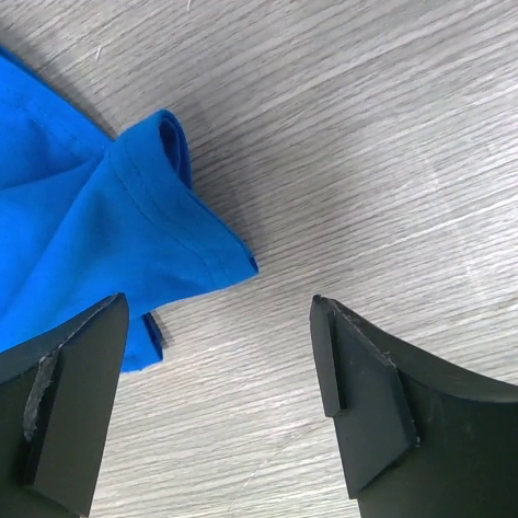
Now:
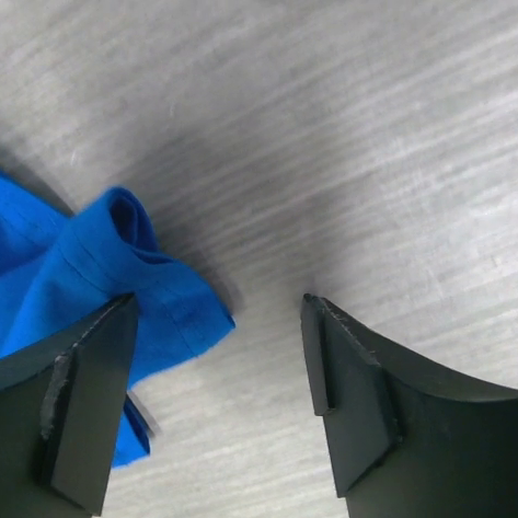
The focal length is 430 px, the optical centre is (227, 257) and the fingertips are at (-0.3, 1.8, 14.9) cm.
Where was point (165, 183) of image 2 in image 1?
[181, 75]
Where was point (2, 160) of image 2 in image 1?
[33, 56]
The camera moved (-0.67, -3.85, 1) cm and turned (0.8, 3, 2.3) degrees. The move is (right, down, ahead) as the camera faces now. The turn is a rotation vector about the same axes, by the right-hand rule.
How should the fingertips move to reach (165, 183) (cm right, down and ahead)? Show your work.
In image 1: (181, 75)
Lens distortion: small
Without the rotation = (181, 75) rotated by (-0.8, -3, -2.3) degrees = (151, 83)
Disparity in y = 83 - 183 = -100 px
Pixels from centre = 83 - 257 = -174 px
Depth = (focal length * move down - pixels from centre * move ahead) / disparity = (430 * (-3.85) - (-174) * 1) / (-100) = (-1655.5 - (-174)) / (-100) = -1481.5 / (-100) = 14.8 cm
Right of the camera = (x - centre x) * depth / focal length = (165 - 227) * 14.8 / 430 = -2.1 cm
Down from the camera = (y - centre y) * depth / focal length = (183 - 257) * 14.8 / 430 = -2.5 cm
From the fingertips = (right, down, depth) - fingertips = (-2.1, -2.5, 14.8) - (-0.3, 1.8, 14.9) = (-1.8, -4.3, -0.1) cm
Would closing now pinch that exact spot? no
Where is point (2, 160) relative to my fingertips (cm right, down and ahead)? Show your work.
In image 1: (33, 56)
Lens distortion: small
Without the rotation = (33, 56) rotated by (-0.8, -3, -2.3) degrees = (-1, 67)
Disparity in y = 67 - 160 = -93 px
Pixels from centre = 67 - 257 = -190 px
Depth = (focal length * move down - pixels from centre * move ahead) / disparity = (430 * (-3.85) - (-190) * 1) / (-93) = (-1655.5 - (-190)) / (-93) = -1465.5 / (-93) = 15.8 cm
Right of the camera = (x - centre x) * depth / focal length = (2 - 227) * 15.8 / 430 = -8.3 cm
Down from the camera = (y - centre y) * depth / focal length = (160 - 257) * 15.8 / 430 = -3.6 cm
From the fingertips = (right, down, depth) - fingertips = (-8.3, -3.6, 15.8) - (-0.3, 1.8, 14.9) = (-8.0, -5.4, 0.9) cm
Would closing now pinch that exact spot? no
